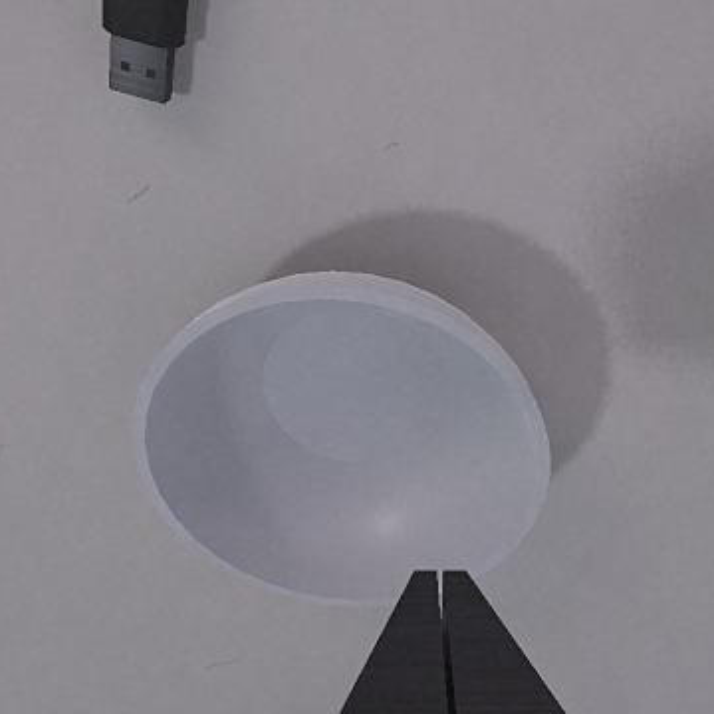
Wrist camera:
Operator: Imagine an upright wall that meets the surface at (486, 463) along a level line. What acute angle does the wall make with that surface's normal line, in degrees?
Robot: 55°
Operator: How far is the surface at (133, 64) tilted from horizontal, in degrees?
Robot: 0°
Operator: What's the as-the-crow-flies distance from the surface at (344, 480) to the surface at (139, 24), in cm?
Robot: 12.7 cm
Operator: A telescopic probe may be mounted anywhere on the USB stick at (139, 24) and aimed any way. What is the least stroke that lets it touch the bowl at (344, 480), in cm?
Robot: 4.3 cm
